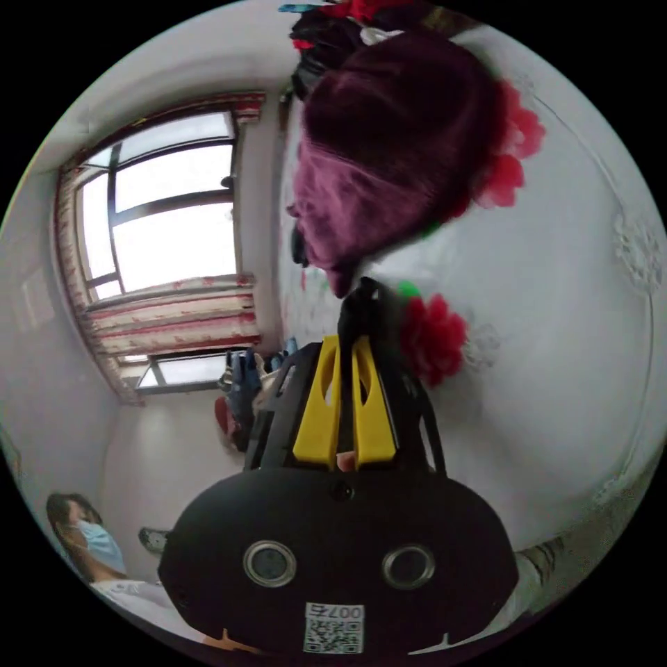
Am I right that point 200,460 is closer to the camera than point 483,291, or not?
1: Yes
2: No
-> 2
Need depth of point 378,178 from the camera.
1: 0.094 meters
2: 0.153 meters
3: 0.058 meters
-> 2
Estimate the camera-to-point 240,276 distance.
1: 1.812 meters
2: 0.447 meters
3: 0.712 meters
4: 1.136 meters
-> 1
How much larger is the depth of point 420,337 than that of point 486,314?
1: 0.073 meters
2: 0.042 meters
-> 1
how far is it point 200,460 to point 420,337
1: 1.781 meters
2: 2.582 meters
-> 2
